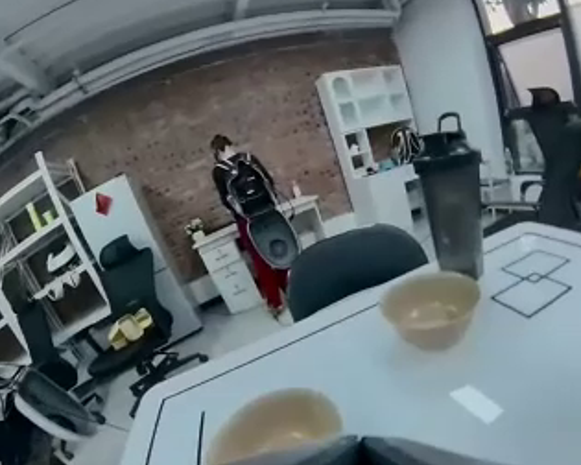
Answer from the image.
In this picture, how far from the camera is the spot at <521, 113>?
Roughly 2.23 meters from the viewpoint.
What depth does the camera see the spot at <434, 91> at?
2.89 meters from the camera.
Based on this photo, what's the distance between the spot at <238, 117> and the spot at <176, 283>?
It comes to 1.75 meters.
